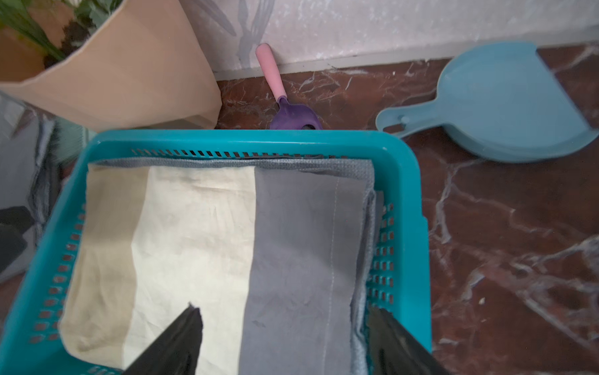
At what distance from the camera does the light blue dustpan at (x=498, y=105) appear? Use centimetres. Answer: The camera is 27.1 cm from the light blue dustpan at (x=498, y=105).
At what distance from the camera does the scoop at (x=273, y=77) appear? Use centimetres. Answer: Approximately 34.2 cm.
Okay, pixel (x=31, y=342) versus pixel (x=483, y=95): which one's closer to the camera? Answer: Pixel (x=31, y=342), it seems.
Is it pixel (x=375, y=230) or pixel (x=445, y=217) that's farther from the camera? Answer: Pixel (x=445, y=217) is the more distant one.
How far into the scene is pixel (x=129, y=1), counting from the camera? Use centimetres. Answer: 18.5 cm or so.
